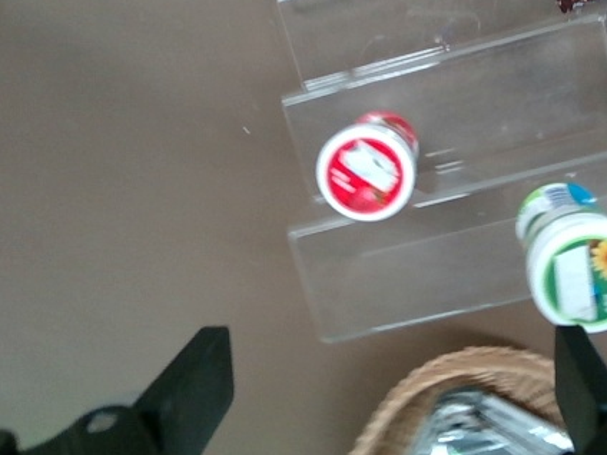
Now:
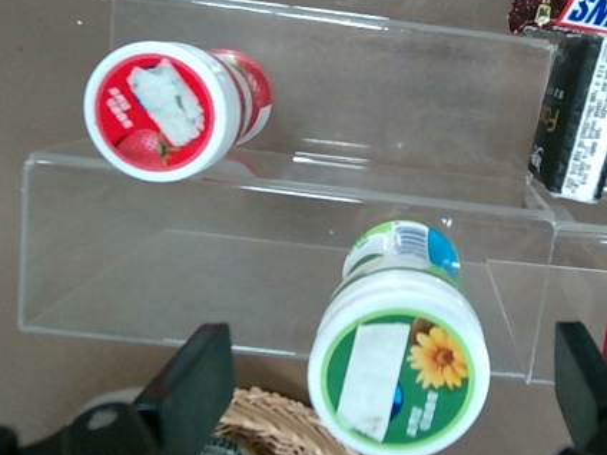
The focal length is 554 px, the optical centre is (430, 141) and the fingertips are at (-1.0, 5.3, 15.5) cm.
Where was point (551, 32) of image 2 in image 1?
[596, 2]
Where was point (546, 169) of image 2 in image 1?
out of view
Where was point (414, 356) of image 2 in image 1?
[595, 263]
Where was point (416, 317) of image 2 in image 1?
[586, 240]
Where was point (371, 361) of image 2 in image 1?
[570, 275]
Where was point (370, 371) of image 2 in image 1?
[571, 281]
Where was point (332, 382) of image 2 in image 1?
[552, 295]
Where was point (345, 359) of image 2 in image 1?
[554, 280]
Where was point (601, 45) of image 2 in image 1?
out of view
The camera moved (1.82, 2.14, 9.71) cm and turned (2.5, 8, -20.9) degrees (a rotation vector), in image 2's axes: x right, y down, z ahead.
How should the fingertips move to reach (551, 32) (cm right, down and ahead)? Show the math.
Match in image 1: (596, 2)
Lens distortion: small
Corrected for the turn = (596, 2) rotated by (-2.5, -8, 20.9) degrees = (547, 83)
Parallax in y = 83 - 32 = 51 px
Pixels from centre = 83 - 141 = -58 px
Depth = (focal length · move down - pixels from centre · move ahead) / parallax = (554 · 2.14 - (-58) · 9.71) / 51 = (1185.56 - (-563.18)) / 51 = 1748.74 / 51 = 34.3 cm
Right of the camera = (x - centre x) · depth / focal length = (551 - 430) · 34.3 / 554 = 7.5 cm
Down from the camera = (y - centre y) · depth / focal length = (32 - 141) · 34.3 / 554 = -6.7 cm
From the fingertips = (right, down, depth) - fingertips = (7.5, -6.7, 34.3) - (-1.0, 5.3, 15.5) = (8.5, -12.0, 18.8) cm
If I closed now, would that point be between the fingertips? no
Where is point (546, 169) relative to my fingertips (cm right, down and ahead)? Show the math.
Match in image 1: out of view, so can't triangulate
Depth by eye ≈ 26.5 cm
Right of the camera = (x - centre x) · depth / focal length = (546 - 430) · 26.5 / 554 = 5.5 cm
Down from the camera = (y - centre y) · depth / focal length = (169 - 141) · 26.5 / 554 = 1.3 cm
From the fingertips = (right, down, depth) - fingertips = (5.5, 1.3, 26.5) - (-1.0, 5.3, 15.5) = (6.5, -4.0, 11.0) cm
If I closed now, would that point be between the fingertips? no
